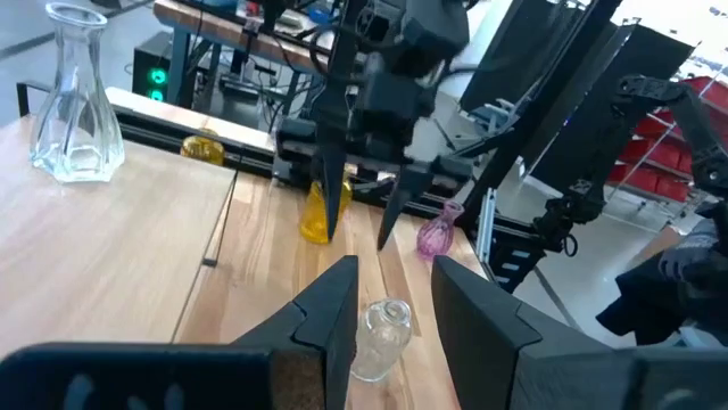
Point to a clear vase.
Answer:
(74, 103)

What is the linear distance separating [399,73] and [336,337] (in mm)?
311

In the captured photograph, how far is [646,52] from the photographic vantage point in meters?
3.342

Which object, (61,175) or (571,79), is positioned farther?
(571,79)

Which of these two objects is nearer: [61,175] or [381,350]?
[61,175]

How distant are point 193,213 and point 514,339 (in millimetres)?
322

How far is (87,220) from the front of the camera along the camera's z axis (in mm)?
278

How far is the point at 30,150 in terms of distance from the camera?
1.019 feet

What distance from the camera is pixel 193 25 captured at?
146.7 centimetres

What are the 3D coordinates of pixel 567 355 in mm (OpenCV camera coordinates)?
(27, 20, 49)

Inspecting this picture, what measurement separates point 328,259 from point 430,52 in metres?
0.354

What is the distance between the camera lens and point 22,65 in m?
2.339

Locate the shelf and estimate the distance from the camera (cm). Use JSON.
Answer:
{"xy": [114, 238], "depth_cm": 27.4}

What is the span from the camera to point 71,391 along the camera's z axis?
35 mm

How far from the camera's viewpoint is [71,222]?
27.1 cm

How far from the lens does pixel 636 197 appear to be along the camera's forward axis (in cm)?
439.7

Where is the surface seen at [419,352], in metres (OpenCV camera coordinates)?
(0.071, 0.192, 0.492)

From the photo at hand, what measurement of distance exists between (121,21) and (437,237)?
3.901 m

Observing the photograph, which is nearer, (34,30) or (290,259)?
(290,259)
